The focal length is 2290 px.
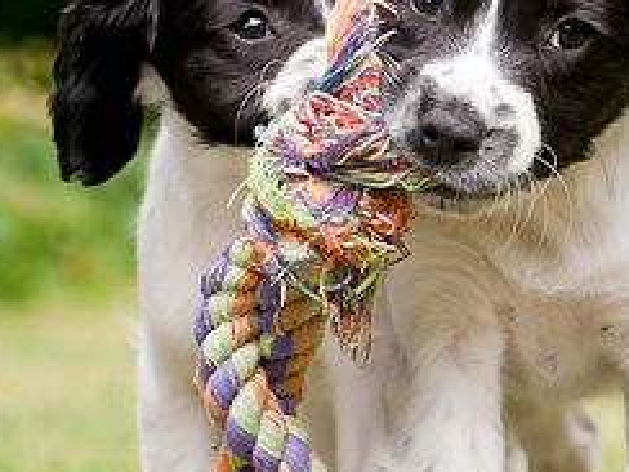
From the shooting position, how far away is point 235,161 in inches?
128

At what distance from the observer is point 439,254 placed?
3.14 m

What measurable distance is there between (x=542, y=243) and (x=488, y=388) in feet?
0.71

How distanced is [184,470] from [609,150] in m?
0.78

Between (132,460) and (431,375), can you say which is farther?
(132,460)

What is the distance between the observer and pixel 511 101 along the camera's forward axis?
288cm

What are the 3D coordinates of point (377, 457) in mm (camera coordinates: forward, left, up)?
(3161, -87, -306)

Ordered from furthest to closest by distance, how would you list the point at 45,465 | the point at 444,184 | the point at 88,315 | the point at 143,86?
the point at 88,315
the point at 45,465
the point at 143,86
the point at 444,184

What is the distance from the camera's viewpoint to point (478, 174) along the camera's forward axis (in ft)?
9.37

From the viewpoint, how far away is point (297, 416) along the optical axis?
3166mm

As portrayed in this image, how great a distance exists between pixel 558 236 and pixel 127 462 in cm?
236

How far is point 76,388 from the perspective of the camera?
6592 millimetres

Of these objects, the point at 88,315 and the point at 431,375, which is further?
the point at 88,315

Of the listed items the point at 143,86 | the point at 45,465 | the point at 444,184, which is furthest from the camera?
the point at 45,465

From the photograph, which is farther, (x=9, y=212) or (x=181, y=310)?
(x=9, y=212)

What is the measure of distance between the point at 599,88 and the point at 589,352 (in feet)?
1.27

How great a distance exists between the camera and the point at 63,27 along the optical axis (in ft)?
11.2

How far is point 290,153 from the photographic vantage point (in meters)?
2.93

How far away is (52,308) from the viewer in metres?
8.44

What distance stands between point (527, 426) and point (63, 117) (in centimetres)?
88

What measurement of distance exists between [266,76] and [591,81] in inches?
17.8

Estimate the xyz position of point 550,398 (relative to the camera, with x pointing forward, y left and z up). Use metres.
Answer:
(3.29, -0.34, -0.23)

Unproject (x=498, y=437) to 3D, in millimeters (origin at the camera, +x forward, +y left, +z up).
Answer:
(3153, -254, -278)
